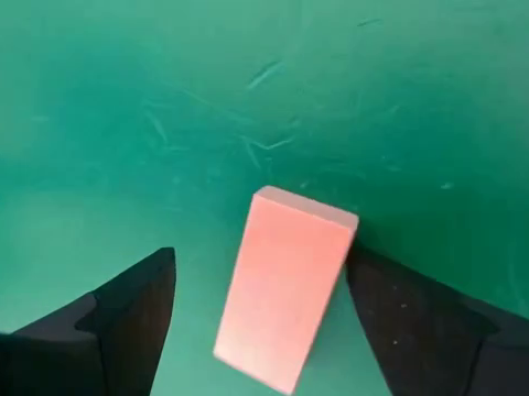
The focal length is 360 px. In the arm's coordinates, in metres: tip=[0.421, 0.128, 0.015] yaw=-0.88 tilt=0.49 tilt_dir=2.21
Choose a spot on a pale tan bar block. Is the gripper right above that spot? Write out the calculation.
Pale tan bar block: at (285, 287)
Where the gripper would land: (265, 254)
Offset right in the picture: about 0.008 m
Offset up in the picture: about -0.009 m
Picture right, in the arm's axes = (cos(yaw), sin(yaw)) = (cos(-0.88), sin(-0.88)) = (0.637, -0.771)
Picture up, in the arm's axes = (-sin(yaw), cos(yaw)) = (0.771, 0.637)
Move = offset right * picture right + offset up * picture up = 0.008 * (0.637, -0.771) + (-0.009) * (0.771, 0.637) = (-0.002, -0.012) m
Goal = tip + move = (0.421, 0.128) + (-0.002, -0.012) = (0.419, 0.116) m
Length of the move = sqrt((-0.002)^2 + (-0.012)^2) = 0.012 m
Lined up (within 0.02 m)? 0.012 < 0.02, so yes
